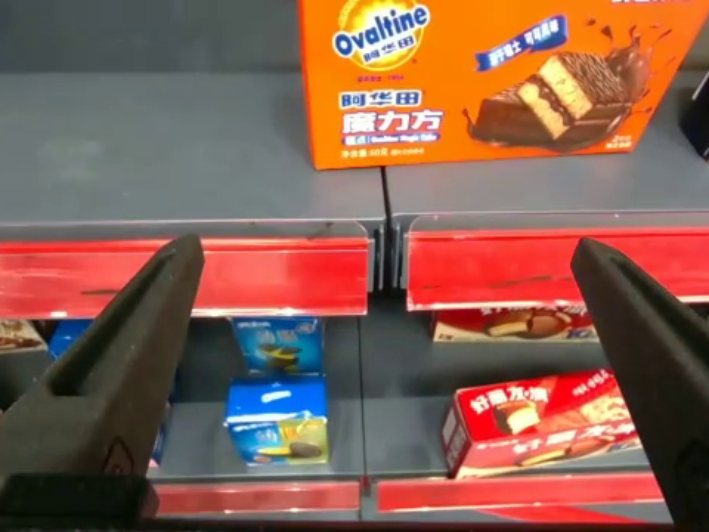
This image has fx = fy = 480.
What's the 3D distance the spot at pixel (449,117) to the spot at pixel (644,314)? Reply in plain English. The straight-line distance between the spot at pixel (449,117) and the spot at pixel (644,314) is 7.4 in.
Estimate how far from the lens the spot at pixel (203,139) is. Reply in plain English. Looking through the camera, the spot at pixel (203,139) is about 11.3 in away.
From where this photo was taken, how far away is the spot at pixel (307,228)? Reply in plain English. The camera's distance to the spot at pixel (307,228) comes out to 9.8 in.
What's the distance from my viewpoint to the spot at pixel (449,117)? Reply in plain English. Relative to the camera, the spot at pixel (449,117) sits at a depth of 10.2 in.
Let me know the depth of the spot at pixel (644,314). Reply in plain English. The distance between the lens and the spot at pixel (644,314) is 3.7 in.
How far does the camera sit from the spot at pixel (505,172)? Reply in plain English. The spot at pixel (505,172) sits 10.9 in from the camera.
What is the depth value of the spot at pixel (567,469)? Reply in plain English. From the look of it, the spot at pixel (567,469) is 22.1 in from the camera.
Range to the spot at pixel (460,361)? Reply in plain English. The spot at pixel (460,361) has a depth from the camera of 25.4 in.
